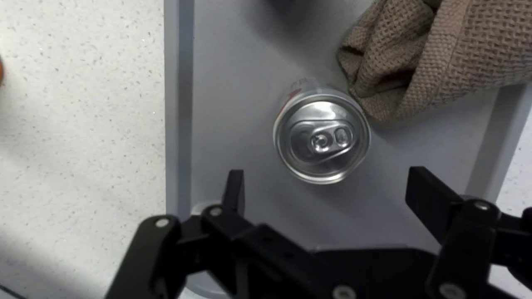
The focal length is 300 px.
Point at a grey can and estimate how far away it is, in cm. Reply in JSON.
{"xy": [322, 132], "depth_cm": 17.2}
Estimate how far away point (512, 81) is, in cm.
21.0
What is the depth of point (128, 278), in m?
0.08
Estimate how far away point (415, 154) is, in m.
0.28
